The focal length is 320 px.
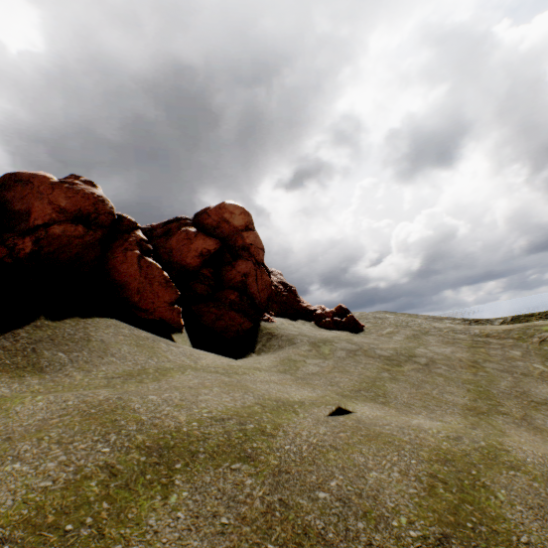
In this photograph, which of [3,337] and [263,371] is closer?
[3,337]

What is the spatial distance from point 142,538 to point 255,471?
1492 mm

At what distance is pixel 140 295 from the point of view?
11585mm

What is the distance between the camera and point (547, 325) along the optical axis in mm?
32256

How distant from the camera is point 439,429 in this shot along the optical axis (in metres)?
6.20

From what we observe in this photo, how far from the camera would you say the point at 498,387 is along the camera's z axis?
39.6ft

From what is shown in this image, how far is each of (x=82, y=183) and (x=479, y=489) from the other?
14.0m

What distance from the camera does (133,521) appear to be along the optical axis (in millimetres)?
3176

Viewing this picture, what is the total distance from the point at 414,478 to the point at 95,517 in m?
4.07

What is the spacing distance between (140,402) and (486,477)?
5.64m

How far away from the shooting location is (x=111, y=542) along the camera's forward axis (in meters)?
2.94

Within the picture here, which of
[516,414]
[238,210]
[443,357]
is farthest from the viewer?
[238,210]

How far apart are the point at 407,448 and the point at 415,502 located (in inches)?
54.7

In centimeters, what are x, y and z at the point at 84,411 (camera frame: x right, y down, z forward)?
(-288, 212, 489)

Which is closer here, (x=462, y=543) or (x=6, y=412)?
(x=462, y=543)

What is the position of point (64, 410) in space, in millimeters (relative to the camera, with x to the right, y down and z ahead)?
(-3216, 2118, 4924)

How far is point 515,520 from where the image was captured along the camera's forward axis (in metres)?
3.87

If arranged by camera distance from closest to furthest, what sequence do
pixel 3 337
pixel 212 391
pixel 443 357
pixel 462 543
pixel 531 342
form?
pixel 462 543, pixel 212 391, pixel 3 337, pixel 443 357, pixel 531 342

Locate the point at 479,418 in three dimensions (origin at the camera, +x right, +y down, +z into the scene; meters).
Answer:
(6.16, 4.37, 9.13)

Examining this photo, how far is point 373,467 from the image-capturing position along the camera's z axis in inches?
178

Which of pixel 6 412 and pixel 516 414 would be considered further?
pixel 516 414

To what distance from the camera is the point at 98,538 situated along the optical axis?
295cm

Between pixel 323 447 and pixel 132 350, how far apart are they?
586cm
